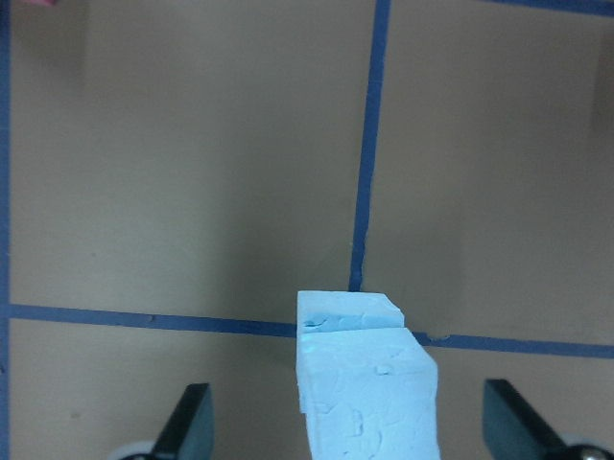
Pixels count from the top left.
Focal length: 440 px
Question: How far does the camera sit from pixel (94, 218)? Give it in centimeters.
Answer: 29.7 cm

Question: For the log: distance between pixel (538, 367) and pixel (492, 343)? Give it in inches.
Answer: 1.6 in

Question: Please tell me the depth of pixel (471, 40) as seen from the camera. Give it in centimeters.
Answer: 29.5 cm

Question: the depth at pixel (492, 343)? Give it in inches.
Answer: 12.5 in

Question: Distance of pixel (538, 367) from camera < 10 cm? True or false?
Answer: false

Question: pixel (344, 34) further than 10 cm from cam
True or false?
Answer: true

